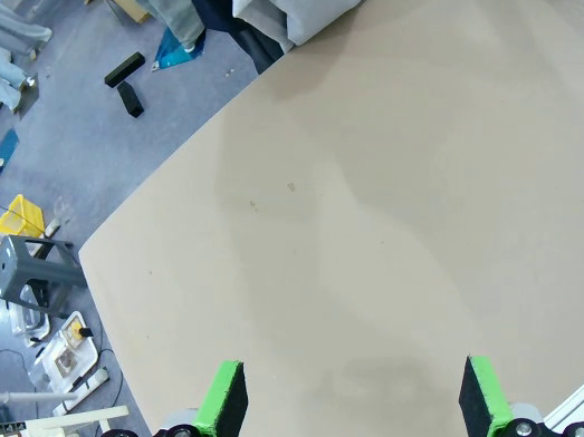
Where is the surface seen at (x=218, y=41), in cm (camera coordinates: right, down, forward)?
(-37.6, -91.9, 193.1)

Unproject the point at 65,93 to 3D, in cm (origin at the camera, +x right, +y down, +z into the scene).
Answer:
(-160.1, -91.1, 246.0)

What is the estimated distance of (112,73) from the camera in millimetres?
2153

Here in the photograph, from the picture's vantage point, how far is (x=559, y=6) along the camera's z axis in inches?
16.82

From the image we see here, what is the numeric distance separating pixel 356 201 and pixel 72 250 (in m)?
2.02

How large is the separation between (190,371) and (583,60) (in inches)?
26.59

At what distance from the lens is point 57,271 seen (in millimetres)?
1740

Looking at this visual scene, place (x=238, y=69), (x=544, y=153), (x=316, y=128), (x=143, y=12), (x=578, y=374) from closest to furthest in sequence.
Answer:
1. (x=578, y=374)
2. (x=544, y=153)
3. (x=316, y=128)
4. (x=238, y=69)
5. (x=143, y=12)

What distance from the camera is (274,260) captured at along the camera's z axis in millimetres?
502

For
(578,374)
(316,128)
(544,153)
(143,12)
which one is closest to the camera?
(578,374)

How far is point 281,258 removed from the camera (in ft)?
1.64

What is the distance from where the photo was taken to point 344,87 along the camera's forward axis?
52.6cm

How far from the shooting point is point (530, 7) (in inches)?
17.51

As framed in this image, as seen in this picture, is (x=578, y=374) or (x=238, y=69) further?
(x=238, y=69)

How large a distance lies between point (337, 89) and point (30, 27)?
137.38 inches

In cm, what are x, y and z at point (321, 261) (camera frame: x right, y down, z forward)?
(3.5, 5.1, 47.8)

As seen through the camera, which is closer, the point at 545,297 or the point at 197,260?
the point at 545,297

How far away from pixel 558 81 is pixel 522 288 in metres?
0.27

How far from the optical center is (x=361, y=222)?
1.544 ft

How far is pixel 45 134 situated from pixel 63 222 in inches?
31.95

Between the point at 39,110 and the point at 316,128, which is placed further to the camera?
the point at 39,110

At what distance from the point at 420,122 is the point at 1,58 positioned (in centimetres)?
336.9

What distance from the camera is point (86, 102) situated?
90.27 inches
